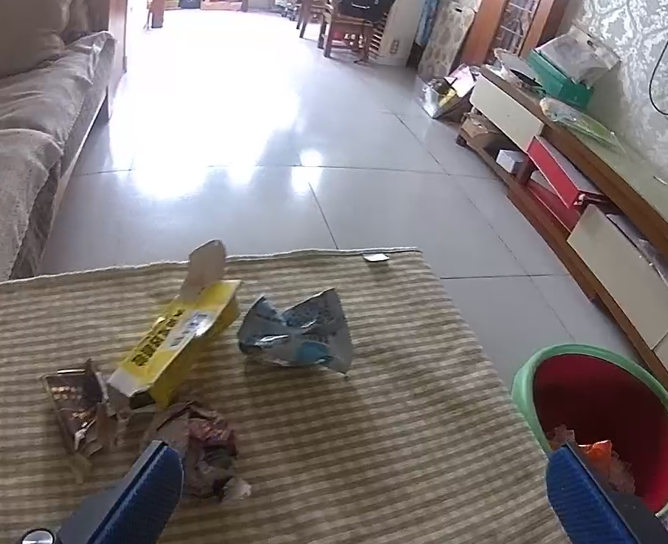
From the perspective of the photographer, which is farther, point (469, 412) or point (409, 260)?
point (409, 260)

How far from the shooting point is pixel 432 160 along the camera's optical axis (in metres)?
1.830

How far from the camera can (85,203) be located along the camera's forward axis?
1.214 m

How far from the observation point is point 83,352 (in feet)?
1.100

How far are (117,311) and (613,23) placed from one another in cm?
206.6

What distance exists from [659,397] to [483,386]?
27.6 centimetres

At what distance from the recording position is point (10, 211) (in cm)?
58.4

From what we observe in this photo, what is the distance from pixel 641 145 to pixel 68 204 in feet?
6.630

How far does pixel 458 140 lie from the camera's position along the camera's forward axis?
79.75 inches

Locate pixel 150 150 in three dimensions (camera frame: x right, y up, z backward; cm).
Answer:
(-65.6, 44.5, -149.9)

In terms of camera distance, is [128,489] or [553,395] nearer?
[128,489]

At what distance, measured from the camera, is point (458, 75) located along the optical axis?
2.255 metres

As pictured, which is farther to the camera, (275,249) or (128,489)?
(275,249)

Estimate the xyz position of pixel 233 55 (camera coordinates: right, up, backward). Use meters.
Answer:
(-0.626, 1.333, -2.522)

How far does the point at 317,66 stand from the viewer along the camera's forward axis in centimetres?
259.2

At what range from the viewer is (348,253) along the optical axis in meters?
0.495

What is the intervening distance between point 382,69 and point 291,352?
284.9cm
